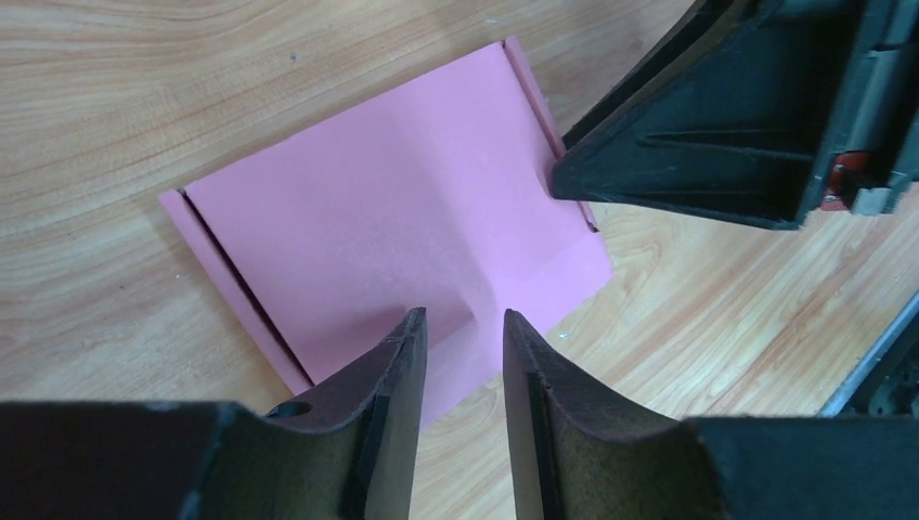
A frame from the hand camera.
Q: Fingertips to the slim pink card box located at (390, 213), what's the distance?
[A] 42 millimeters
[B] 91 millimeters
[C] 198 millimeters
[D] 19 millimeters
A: [A] 42 millimeters
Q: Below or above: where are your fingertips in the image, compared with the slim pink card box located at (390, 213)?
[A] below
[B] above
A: [A] below
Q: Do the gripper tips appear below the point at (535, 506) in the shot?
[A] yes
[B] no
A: [B] no
